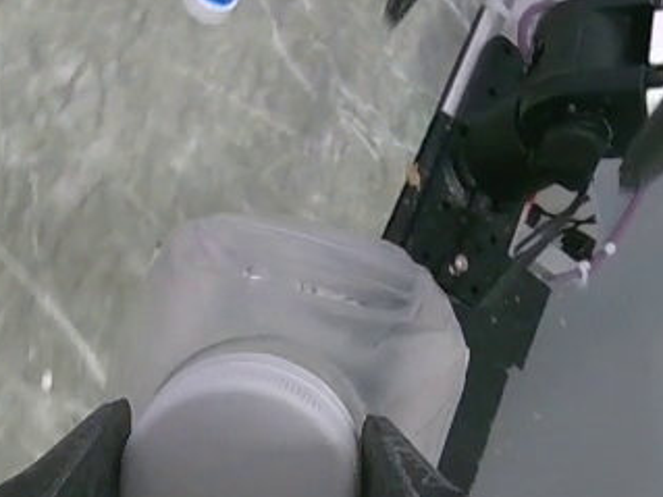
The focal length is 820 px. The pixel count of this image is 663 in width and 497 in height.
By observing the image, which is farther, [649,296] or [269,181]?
[649,296]

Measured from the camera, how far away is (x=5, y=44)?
1.427ft

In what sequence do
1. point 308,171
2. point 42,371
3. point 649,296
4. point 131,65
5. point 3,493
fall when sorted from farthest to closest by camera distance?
point 649,296
point 308,171
point 131,65
point 42,371
point 3,493

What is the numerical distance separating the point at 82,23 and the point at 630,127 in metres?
0.304

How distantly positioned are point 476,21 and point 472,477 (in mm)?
323

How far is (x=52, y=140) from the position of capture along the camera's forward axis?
43.2 centimetres

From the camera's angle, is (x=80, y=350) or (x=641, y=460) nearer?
(x=80, y=350)

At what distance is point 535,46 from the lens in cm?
47.8

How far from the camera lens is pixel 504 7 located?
625 mm

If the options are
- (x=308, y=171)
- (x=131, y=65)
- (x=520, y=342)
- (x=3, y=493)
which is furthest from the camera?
(x=520, y=342)

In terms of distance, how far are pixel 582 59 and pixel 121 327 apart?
28.0cm

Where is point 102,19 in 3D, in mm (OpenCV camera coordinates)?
(-130, -128, 467)

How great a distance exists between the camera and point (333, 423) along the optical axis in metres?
0.127

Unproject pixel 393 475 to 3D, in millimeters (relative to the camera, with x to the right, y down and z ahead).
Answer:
(8, 31, 109)

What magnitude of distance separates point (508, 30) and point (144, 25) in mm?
277

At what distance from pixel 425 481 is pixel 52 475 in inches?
1.94

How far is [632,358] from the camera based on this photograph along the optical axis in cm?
58.7

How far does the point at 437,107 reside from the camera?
22.39 inches

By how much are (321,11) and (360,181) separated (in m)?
0.116

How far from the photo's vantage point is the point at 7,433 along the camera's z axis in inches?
14.85

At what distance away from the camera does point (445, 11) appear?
59.8 centimetres

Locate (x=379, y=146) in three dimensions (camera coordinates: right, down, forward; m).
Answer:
(0.030, -0.064, 0.535)
